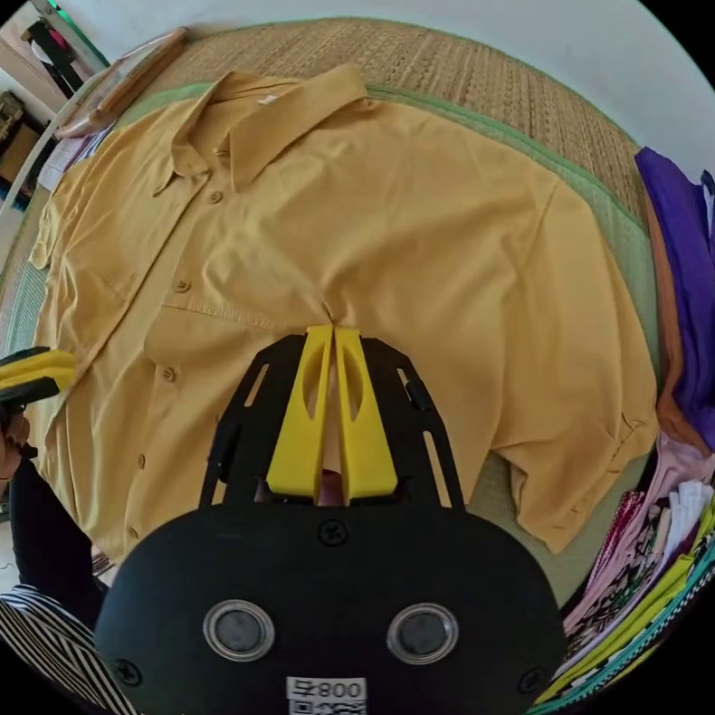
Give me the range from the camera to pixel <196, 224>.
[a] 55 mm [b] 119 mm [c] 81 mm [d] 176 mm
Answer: [d]
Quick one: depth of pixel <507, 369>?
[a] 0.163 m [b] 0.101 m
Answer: [a]
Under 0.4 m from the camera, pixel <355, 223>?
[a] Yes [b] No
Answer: [a]
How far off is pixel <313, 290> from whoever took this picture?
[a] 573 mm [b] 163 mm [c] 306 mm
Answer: [b]
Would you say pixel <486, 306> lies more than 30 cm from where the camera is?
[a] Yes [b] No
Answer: [b]
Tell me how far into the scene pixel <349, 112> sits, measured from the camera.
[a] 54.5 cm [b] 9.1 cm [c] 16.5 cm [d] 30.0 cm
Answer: [c]
